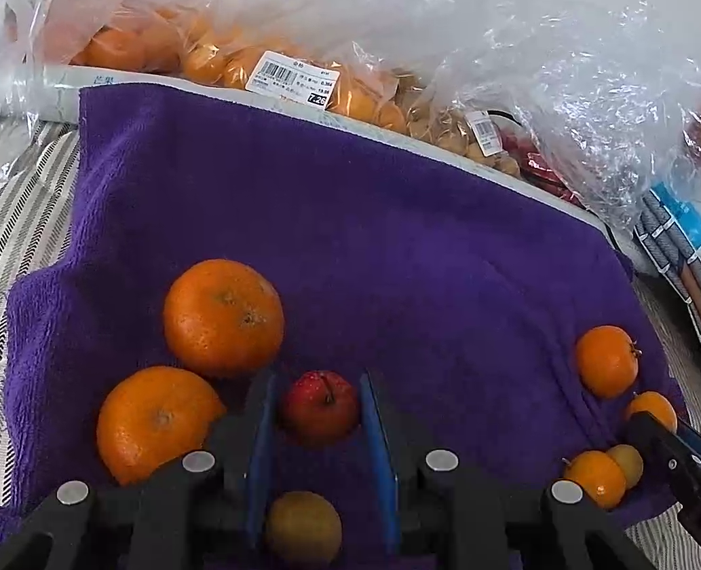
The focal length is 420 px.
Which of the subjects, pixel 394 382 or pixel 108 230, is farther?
pixel 394 382

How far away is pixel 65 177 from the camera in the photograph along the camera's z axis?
0.168 metres

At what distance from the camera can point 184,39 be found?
0.245 m

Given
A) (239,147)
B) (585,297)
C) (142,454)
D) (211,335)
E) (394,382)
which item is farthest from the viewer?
(585,297)

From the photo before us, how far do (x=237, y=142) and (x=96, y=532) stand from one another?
17.6 cm

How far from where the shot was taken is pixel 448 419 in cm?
16.8

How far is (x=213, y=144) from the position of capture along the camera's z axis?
18.2 cm

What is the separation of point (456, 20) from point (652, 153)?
0.205 meters

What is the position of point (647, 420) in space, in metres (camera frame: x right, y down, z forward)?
(0.158, 0.071, 0.170)

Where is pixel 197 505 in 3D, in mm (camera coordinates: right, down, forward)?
(-28, 41, 66)

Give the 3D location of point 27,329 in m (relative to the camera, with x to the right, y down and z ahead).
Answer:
(-0.094, 0.014, 0.095)

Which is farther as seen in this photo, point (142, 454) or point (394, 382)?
point (394, 382)

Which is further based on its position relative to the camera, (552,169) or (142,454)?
(552,169)

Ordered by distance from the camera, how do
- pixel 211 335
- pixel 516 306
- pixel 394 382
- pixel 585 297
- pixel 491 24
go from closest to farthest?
pixel 211 335 → pixel 394 382 → pixel 516 306 → pixel 585 297 → pixel 491 24

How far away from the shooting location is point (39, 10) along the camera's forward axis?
101 mm

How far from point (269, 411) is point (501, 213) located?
0.213 m

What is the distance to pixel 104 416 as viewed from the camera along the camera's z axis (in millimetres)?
95

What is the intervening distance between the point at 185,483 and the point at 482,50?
0.361 metres

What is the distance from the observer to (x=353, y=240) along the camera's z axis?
8.18 inches

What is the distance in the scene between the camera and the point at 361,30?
0.934 feet

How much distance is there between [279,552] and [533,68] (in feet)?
1.270

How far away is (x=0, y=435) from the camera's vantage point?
0.314ft

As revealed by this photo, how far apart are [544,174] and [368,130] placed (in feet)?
0.648
